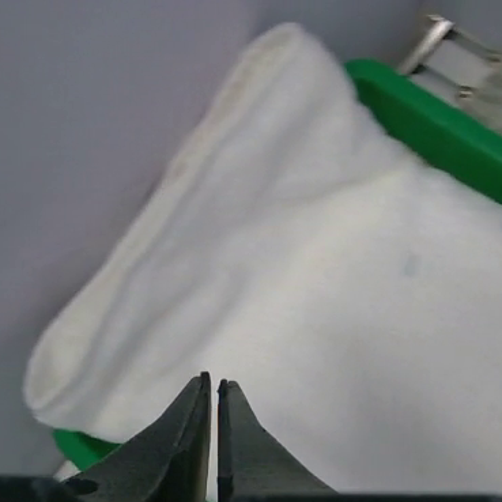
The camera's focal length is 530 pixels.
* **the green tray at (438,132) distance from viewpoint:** 25.6 cm
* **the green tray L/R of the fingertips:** right
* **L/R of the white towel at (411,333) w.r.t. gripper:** right
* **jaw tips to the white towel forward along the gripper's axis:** 7.1 cm
